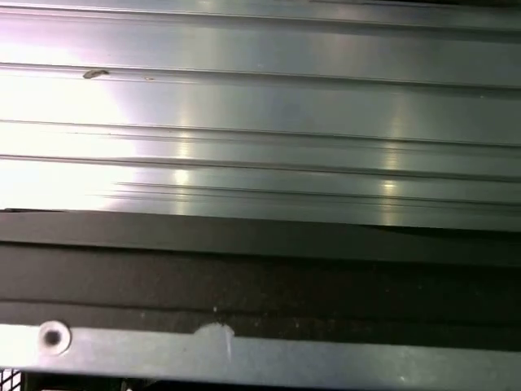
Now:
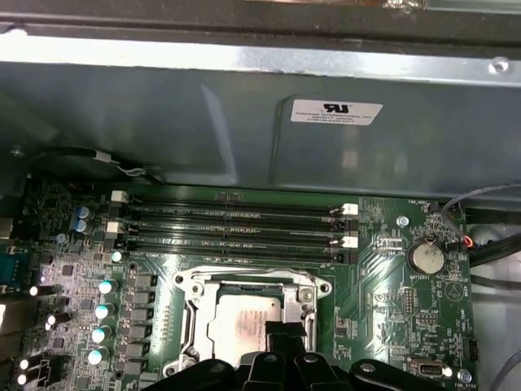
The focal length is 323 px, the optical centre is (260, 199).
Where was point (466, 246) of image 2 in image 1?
out of view
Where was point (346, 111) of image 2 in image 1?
out of view
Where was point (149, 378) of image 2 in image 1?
out of view
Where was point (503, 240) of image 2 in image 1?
out of view
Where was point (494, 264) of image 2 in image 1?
out of view
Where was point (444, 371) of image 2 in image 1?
out of view
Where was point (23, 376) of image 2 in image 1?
out of view
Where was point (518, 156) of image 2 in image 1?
out of view
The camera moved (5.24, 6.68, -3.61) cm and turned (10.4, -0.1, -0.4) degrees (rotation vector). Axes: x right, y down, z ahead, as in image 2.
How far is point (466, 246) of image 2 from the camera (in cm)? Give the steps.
Match in image 1: out of view, so can't triangulate
Estimated depth ≈ 19.7 cm
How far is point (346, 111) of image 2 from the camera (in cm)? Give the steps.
Match in image 1: out of view, so can't triangulate
Estimated depth ≈ 11.3 cm
